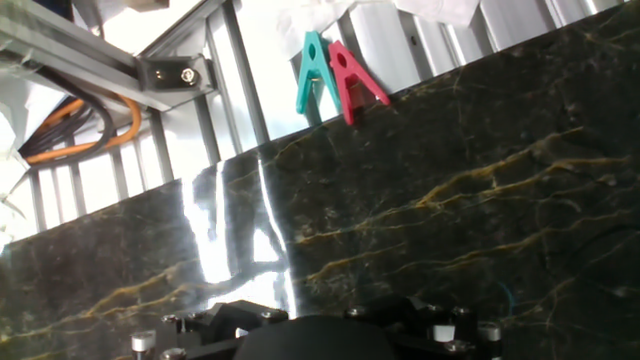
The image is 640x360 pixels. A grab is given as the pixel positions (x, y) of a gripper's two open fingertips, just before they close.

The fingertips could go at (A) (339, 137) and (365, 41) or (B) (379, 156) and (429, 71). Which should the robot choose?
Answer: A

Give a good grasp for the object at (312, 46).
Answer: [[287, 125], [377, 58]]

